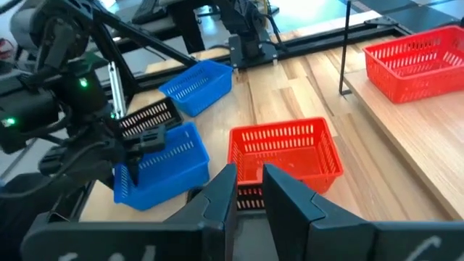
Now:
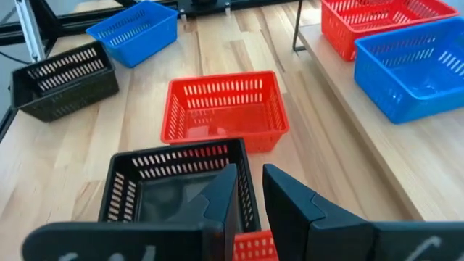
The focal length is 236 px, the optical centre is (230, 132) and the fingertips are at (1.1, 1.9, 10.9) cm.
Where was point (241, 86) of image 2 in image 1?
[293, 132]
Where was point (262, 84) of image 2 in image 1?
[313, 129]
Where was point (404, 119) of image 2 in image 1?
out of view
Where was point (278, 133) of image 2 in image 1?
[332, 176]
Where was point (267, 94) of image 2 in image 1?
[319, 138]
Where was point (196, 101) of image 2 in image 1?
[252, 145]
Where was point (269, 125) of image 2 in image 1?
[322, 168]
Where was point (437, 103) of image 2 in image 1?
out of view
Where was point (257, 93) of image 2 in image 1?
[308, 137]
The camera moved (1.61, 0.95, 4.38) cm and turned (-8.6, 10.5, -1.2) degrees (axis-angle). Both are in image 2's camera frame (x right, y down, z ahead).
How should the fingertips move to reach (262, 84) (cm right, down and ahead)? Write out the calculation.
Match in image 1: (313, 129)
Lens distortion: small
Without the rotation = (313, 129) rotated by (8.6, -10.5, 1.2) degrees = (268, 95)
Parallax in y = 95 - 84 = 11 px
Pixels from centre = 95 - 132 = -37 px
Depth = (focal length × move down - pixels from centre × move ahead) / parallax = (236 × 0.95 - (-37) × 4.38) / 11 = (224.2 - (-162.06)) / 11 = 386.26 / 11 = 35.1 cm
Right of the camera = (x - centre x) × depth / focal length = (262 - 230) × 35.1 / 236 = 4.8 cm
Down from the camera = (y - centre y) × depth / focal length = (84 - 132) × 35.1 / 236 = -7.1 cm
From the fingertips = (right, down, depth) - fingertips = (4.8, -7.1, 35.1) - (1.1, 1.9, 10.9) = (3.7, -9.0, 24.2) cm
Would the fingertips close on that exact spot? no
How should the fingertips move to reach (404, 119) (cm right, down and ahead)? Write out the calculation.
Match in image 1: out of view, so can't triangulate
Estimated depth ≈ 26.8 cm
Right of the camera ≈ 20.1 cm
Down from the camera ≈ -1.4 cm
From the fingertips = (right, down, depth) - fingertips = (20.1, -1.4, 26.8) - (1.1, 1.9, 10.9) = (19.0, -3.3, 15.9) cm
Would the fingertips close on that exact spot? no
